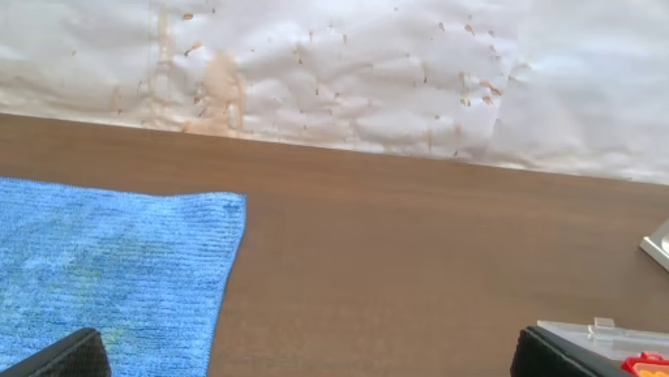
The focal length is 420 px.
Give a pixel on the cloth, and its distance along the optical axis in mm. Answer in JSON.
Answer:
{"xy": [47, 275], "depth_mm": 315}

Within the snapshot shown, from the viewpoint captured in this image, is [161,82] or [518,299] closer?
[518,299]

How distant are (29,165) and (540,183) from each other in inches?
25.87

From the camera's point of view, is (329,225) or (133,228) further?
(329,225)

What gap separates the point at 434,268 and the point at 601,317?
5.67 inches

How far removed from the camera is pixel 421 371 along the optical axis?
0.989 ft

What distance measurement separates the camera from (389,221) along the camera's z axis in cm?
46.8

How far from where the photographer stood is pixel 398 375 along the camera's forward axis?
29.4 cm

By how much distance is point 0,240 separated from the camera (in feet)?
1.116

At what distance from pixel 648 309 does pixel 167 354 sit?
1.365ft

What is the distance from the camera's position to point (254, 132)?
604 mm

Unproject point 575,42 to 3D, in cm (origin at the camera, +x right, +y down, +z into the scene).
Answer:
(31.4, -19.1, 58.1)

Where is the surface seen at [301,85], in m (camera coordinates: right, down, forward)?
(-0.046, -0.141, 0.581)

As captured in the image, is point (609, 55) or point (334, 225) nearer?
point (334, 225)

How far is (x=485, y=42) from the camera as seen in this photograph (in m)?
0.571

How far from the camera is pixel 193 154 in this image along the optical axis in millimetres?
535

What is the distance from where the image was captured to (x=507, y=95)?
0.604 metres

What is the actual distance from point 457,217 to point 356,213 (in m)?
0.118
